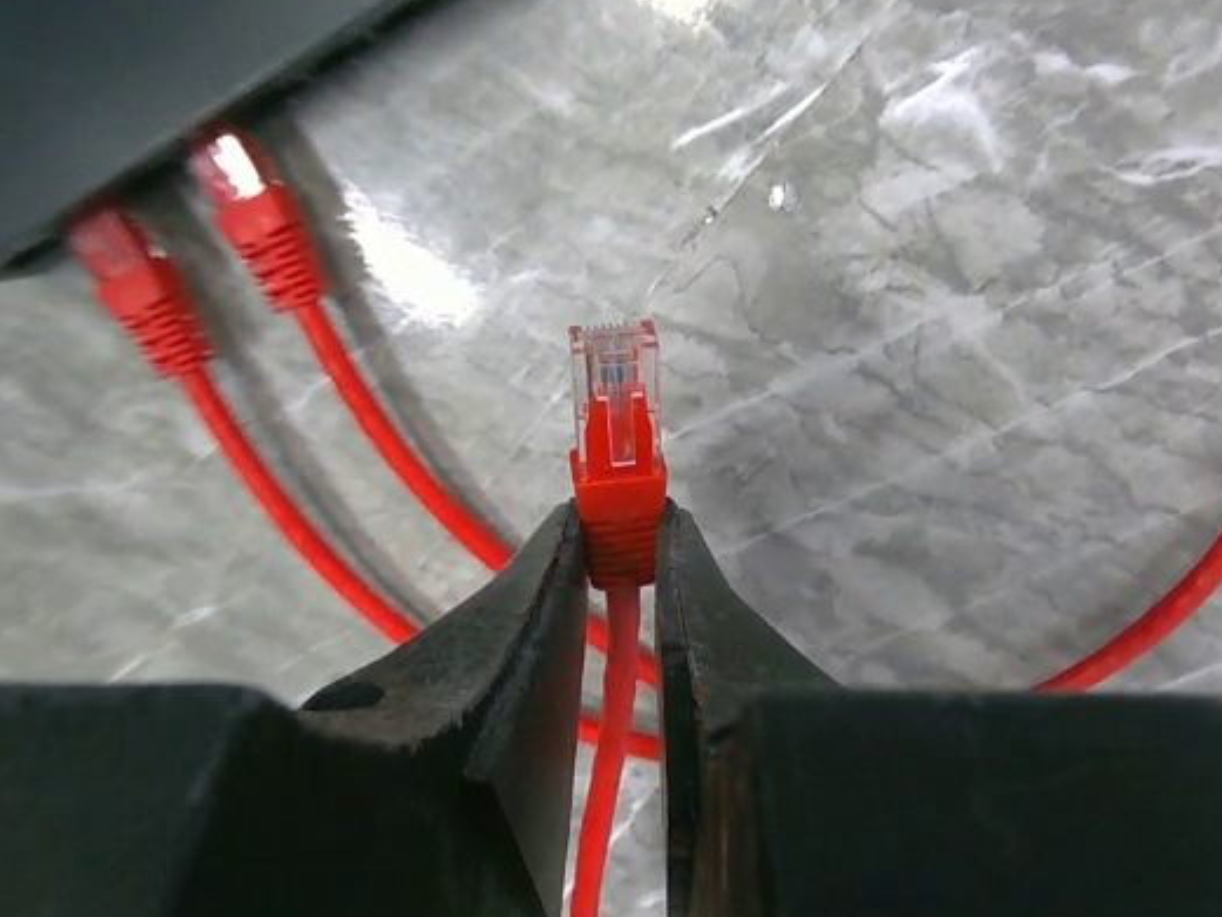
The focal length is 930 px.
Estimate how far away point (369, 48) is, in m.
0.18
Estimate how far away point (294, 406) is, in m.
0.20
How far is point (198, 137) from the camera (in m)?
0.16
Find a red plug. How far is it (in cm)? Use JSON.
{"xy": [256, 209], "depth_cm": 17.0}
